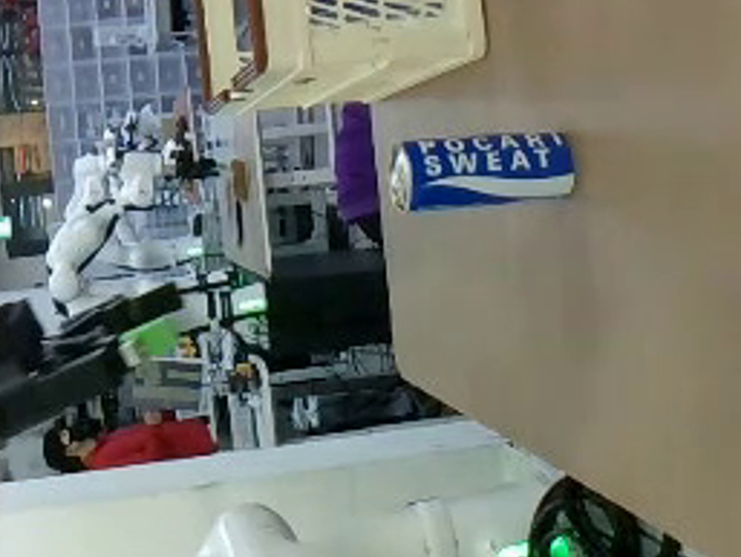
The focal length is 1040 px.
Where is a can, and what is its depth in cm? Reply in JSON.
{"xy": [480, 171], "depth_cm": 72.1}
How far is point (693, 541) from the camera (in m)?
0.650
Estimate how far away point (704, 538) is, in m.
0.635
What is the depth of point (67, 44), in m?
6.618
